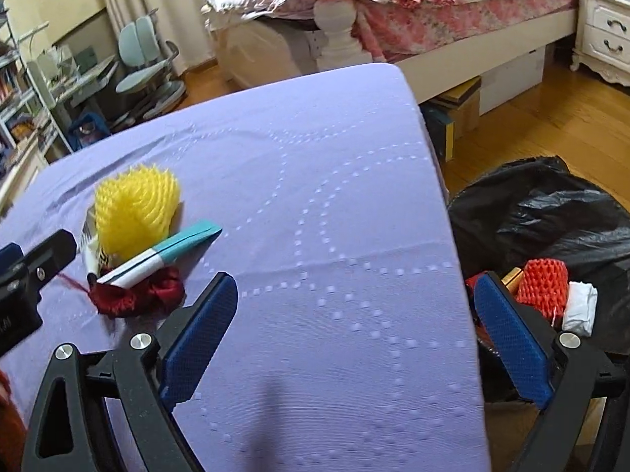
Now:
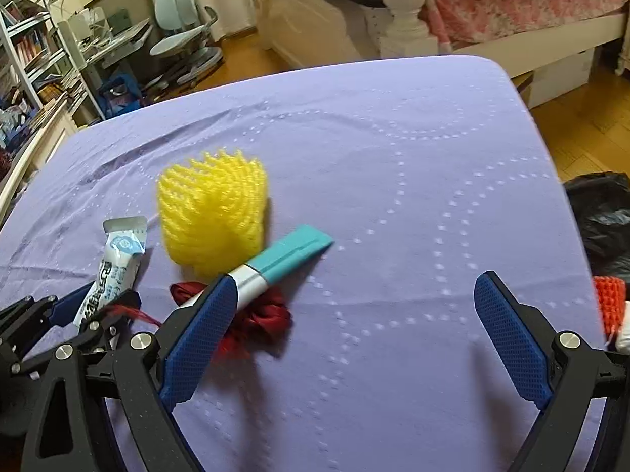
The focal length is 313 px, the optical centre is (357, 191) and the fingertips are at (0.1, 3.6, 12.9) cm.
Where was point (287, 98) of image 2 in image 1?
[210, 120]
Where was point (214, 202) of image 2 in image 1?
[127, 200]
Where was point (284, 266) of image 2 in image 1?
[177, 248]
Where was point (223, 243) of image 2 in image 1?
[136, 233]
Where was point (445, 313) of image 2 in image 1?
[297, 281]
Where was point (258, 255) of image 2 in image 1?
[162, 241]
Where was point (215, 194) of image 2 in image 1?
[128, 194]
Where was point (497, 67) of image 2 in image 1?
[396, 71]
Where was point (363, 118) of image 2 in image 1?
[263, 130]
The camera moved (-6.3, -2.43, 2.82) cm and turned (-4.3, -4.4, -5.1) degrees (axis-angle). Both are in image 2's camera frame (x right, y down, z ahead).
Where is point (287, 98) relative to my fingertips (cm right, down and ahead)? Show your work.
In image 1: (210, 120)
Lens distortion: too large to triangulate
Depth ≈ 29.6 cm
Right of the camera ≈ -7.0 cm
Down from the camera ≈ -9.3 cm
From the fingertips = (right, down, depth) − fingertips = (-7.0, -9.3, 29.6) − (0.1, 3.6, 12.9) = (-7.1, -12.9, 16.7) cm
Between the fingers? no
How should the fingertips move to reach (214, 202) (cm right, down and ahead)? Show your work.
In image 1: (127, 200)
Lens distortion: too large to triangulate
Depth ≈ 14.2 cm
Right of the camera ≈ -7.0 cm
Down from the camera ≈ 0.5 cm
From the fingertips = (right, down, depth) − fingertips = (-7.0, 0.5, 14.2) − (0.1, 3.6, 12.9) = (-7.1, -3.1, 1.3) cm
Between the fingers? no
